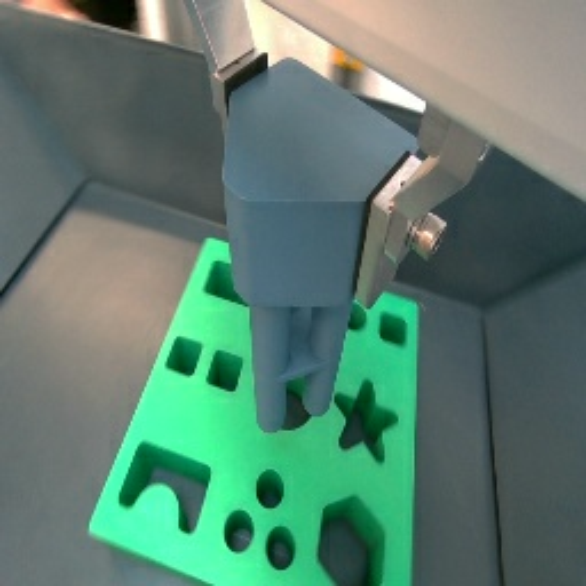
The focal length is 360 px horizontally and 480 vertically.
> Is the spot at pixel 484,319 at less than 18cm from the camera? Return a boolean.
False
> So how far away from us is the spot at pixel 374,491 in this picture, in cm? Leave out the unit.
27.9
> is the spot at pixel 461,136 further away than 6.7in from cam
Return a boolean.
False
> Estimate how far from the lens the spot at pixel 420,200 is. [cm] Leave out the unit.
10.1
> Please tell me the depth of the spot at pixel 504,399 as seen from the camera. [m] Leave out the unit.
0.361
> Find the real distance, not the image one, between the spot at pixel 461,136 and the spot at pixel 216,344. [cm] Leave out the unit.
27.3
